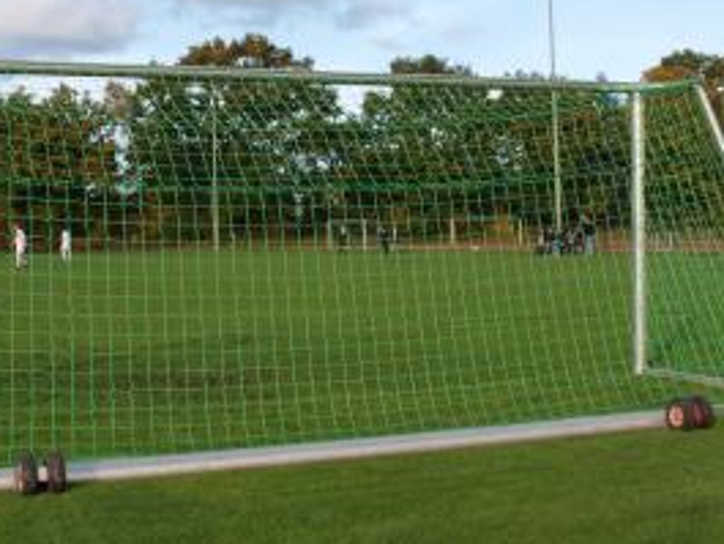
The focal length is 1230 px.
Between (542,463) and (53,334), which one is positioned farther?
(53,334)

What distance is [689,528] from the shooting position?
6053 millimetres

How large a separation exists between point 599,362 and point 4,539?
8069 mm

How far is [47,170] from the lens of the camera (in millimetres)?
12711

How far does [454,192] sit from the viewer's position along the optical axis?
16.0 m

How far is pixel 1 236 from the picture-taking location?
14.2 meters

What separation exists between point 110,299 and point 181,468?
1437 centimetres

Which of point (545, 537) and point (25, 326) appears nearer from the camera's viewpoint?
point (545, 537)

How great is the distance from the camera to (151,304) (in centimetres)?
2103

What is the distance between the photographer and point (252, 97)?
11.8 m

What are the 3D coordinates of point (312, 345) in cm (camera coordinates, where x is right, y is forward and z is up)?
(-58, 1428, -85)

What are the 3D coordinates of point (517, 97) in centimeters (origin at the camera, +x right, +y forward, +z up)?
(157, 1251, 178)

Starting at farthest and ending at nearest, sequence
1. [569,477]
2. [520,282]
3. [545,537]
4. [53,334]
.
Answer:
[520,282] → [53,334] → [569,477] → [545,537]

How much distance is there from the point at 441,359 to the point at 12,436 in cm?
530

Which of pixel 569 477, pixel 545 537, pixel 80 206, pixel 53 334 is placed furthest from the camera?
pixel 53 334

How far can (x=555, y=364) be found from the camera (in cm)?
1239

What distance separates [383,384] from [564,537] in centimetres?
541

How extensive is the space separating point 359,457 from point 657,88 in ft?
14.9

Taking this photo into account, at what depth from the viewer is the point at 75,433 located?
8886 millimetres

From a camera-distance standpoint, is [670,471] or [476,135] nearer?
[670,471]

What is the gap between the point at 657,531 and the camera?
5.99 m

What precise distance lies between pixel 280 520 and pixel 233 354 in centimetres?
745

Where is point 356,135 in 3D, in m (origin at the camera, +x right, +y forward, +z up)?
(-0.07, 13.94, 1.56)
